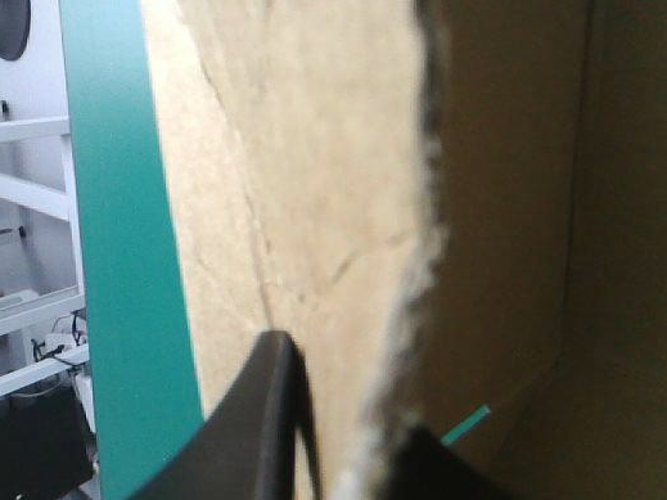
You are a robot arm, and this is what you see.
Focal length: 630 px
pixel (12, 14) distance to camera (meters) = 2.07
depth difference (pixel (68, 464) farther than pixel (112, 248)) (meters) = 1.56
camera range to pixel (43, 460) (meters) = 2.00
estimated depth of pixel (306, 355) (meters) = 0.11
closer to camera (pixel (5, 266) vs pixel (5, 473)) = pixel (5, 473)
